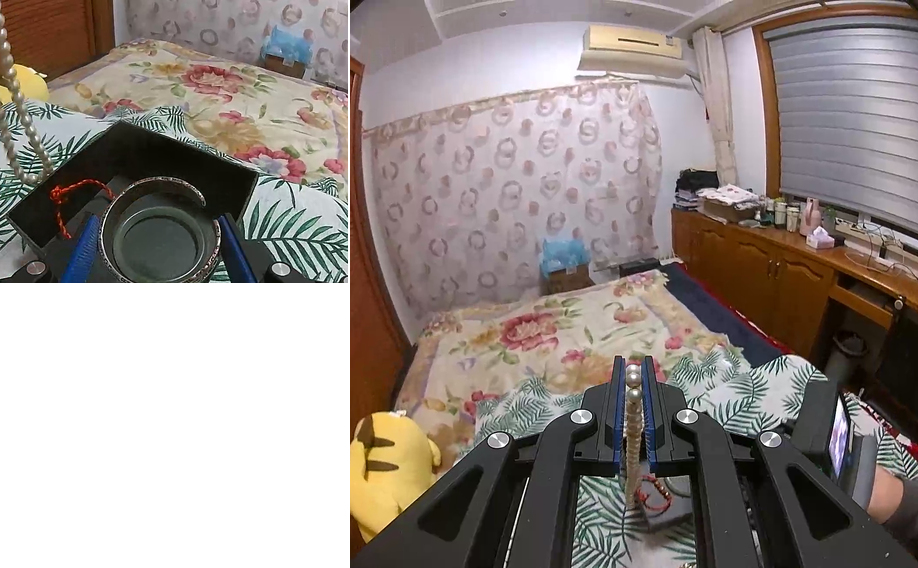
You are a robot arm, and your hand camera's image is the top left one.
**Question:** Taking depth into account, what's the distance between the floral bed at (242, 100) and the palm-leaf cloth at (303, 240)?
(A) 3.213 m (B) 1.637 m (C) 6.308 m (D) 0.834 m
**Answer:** (D) 0.834 m

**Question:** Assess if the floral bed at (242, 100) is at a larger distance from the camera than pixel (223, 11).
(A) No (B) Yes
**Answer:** (A) No

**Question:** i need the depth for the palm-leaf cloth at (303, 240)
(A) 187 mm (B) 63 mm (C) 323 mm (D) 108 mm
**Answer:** (A) 187 mm

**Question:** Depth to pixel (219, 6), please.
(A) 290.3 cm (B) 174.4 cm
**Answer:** (B) 174.4 cm

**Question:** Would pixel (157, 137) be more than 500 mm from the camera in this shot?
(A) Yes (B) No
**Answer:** (B) No

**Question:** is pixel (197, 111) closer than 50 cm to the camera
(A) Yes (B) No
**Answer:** (B) No

